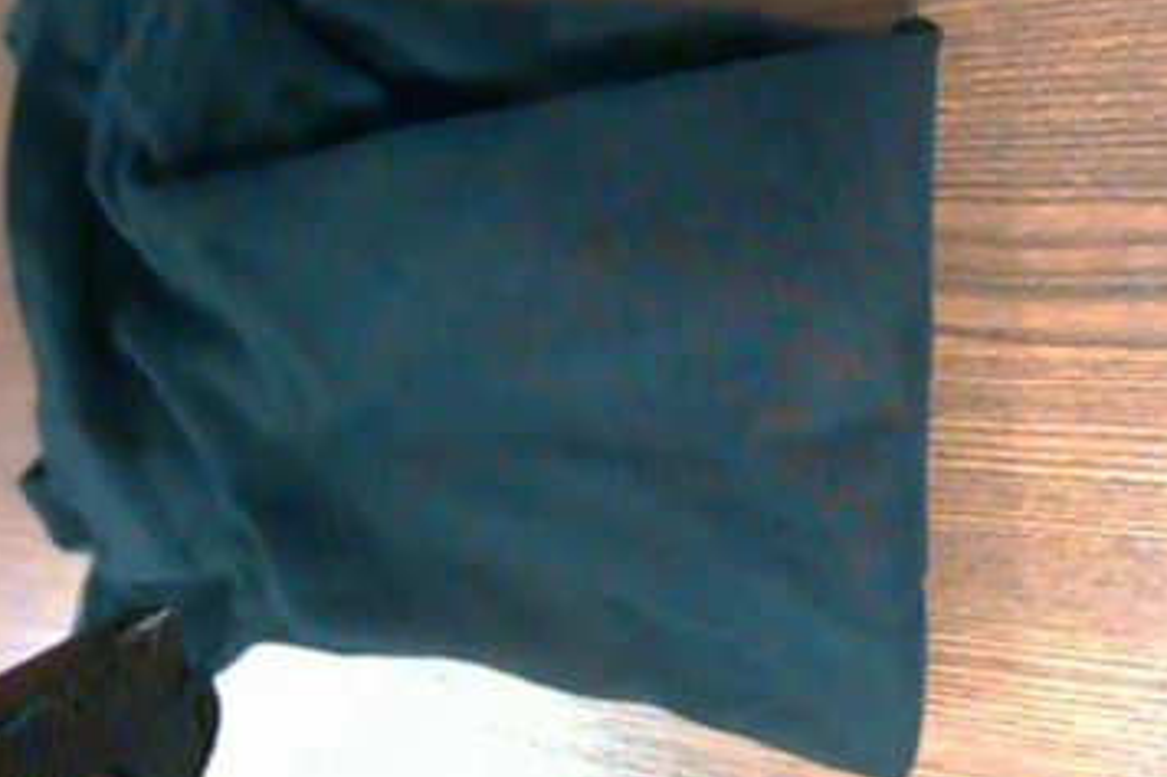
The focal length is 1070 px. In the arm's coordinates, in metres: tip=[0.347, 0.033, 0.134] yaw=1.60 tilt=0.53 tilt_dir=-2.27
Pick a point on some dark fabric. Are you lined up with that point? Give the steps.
Dark fabric: at (480, 260)
Where the gripper would land: (974, 448)
Offset right in the image ≈ -0.104 m
Offset up in the image ≈ 0.039 m
Image right, in the arm's axes = (cos(yaw), sin(yaw)) = (cos(1.60), sin(1.60)) = (-0.029, 1.000)
Image up, in the arm's axes = (-sin(yaw), cos(yaw)) = (-1.000, -0.029)
Move = offset right × image right + offset up × image up = -0.104 × (-0.029, 1.000) + 0.039 × (-1.000, -0.029) = (-0.036, -0.105) m
Target = tip + move = (0.347, 0.033) + (-0.036, -0.105) = (0.311, -0.072) m
Length of the move = √((-0.036)² + (-0.105)²) = 0.111 m
Lined up (within 0.02 m)? 0.111 ≥ 0.02, so no
